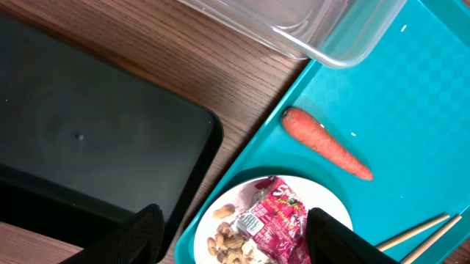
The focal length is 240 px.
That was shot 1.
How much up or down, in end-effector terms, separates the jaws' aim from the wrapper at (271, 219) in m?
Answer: 0.132 m down
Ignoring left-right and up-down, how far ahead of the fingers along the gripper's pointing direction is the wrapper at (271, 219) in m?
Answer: 0.126 m
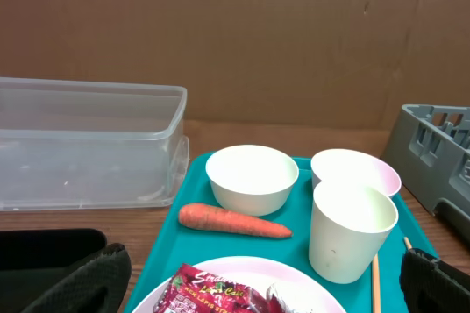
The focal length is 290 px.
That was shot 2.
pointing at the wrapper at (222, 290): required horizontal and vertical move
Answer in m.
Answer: 0.037 m left / 0.135 m down
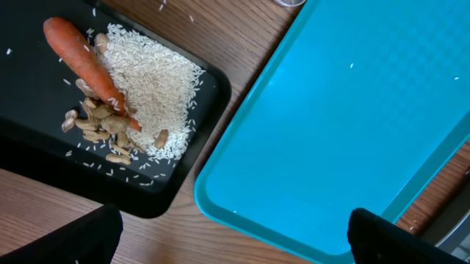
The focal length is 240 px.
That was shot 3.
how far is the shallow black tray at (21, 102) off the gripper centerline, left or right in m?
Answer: 0.224 m left
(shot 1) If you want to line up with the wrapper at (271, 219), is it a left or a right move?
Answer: right
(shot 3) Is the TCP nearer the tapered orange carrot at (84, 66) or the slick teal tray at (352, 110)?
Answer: the tapered orange carrot
